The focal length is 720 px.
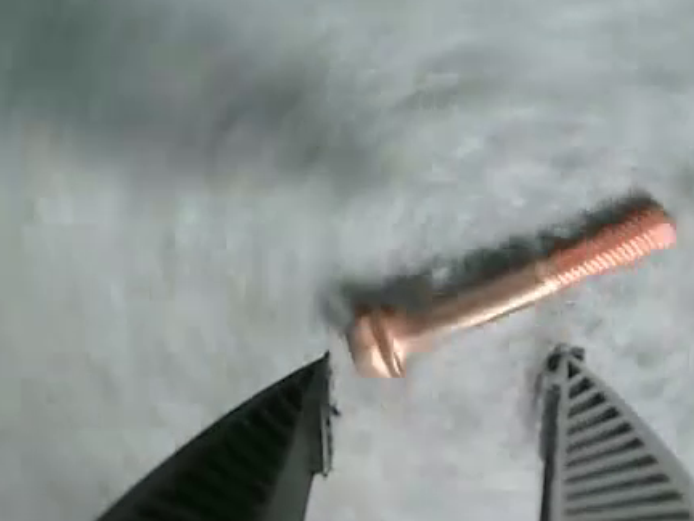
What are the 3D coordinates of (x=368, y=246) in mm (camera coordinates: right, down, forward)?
(5, -3, 162)

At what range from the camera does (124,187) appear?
15.8 cm

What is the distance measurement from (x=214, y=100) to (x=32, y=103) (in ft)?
0.123

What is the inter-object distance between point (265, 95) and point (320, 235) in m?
0.032

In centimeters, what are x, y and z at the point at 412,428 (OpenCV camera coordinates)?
(1.7, 4.3, 18.4)

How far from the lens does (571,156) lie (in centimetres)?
15.0

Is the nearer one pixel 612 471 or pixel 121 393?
pixel 612 471

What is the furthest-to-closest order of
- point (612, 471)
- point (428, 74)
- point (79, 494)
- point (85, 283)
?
point (79, 494), point (85, 283), point (428, 74), point (612, 471)

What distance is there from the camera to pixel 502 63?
143 mm

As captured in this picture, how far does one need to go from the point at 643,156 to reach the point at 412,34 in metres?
0.054

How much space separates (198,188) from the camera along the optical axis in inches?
6.20

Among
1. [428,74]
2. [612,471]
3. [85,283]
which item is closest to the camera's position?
[612,471]

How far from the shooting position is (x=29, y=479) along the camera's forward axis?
0.650ft

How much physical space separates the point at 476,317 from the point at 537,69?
0.185 feet

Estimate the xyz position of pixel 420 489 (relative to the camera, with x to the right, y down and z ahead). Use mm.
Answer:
(20, 62, 194)

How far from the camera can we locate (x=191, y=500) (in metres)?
0.097

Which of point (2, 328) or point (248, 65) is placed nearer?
point (248, 65)

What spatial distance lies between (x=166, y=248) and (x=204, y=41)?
4.7 cm

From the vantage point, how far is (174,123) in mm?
151

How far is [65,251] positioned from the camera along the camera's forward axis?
0.166 m

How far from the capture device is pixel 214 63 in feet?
0.477

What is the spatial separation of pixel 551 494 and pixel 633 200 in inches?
3.29
